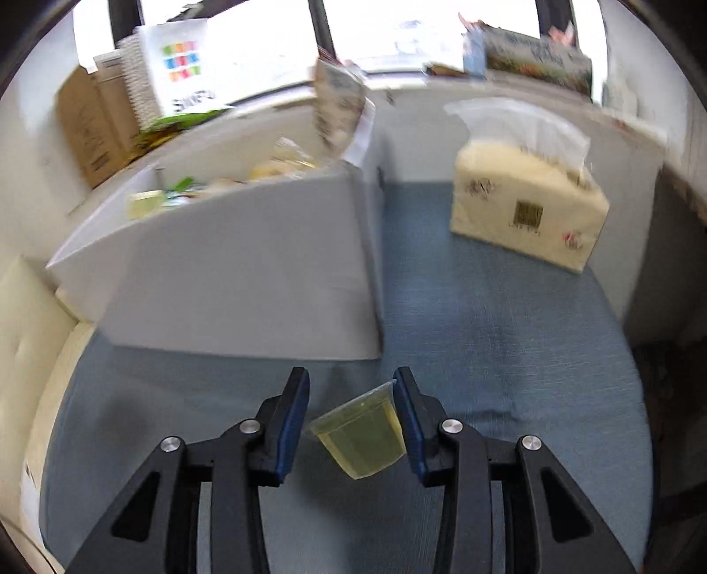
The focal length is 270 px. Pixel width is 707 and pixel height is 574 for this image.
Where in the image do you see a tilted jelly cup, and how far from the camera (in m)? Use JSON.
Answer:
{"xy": [360, 435], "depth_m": 0.103}

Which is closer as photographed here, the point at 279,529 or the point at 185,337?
the point at 279,529

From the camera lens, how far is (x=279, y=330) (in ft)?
0.48

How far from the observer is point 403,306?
0.19 metres

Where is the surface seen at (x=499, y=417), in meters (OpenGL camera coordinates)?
(0.085, -0.063, -0.127)

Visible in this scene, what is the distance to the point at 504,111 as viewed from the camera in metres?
0.14

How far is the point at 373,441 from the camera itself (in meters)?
0.10

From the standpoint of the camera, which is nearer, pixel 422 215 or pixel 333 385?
pixel 333 385

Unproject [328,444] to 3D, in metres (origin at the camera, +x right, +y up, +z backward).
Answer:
(-0.009, -0.058, -0.103)

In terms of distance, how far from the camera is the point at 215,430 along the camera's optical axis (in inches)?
5.82

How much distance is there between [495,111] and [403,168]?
0.559 ft

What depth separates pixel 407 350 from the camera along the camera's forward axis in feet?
0.55

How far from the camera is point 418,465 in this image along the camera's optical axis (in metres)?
0.07

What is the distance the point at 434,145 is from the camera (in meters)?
0.28

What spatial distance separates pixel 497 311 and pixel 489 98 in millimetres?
256

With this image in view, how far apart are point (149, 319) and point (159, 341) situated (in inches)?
1.34

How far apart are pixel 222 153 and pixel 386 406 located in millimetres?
308

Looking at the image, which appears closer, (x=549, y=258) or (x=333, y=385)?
(x=333, y=385)
